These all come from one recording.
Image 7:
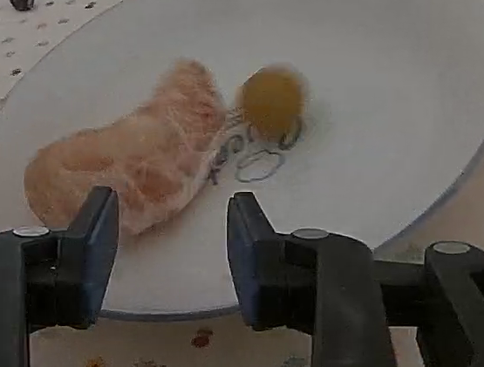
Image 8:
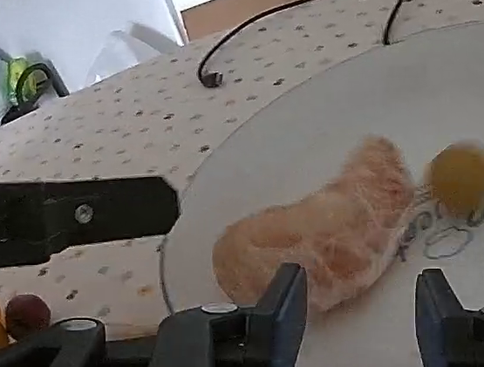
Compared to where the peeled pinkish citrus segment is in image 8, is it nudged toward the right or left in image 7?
left
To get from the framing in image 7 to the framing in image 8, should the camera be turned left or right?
left
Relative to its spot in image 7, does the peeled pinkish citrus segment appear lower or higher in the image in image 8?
lower
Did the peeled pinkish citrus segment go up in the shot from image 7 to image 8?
no
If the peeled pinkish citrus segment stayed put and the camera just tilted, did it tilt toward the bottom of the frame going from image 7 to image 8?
no
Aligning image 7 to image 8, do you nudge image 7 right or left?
right
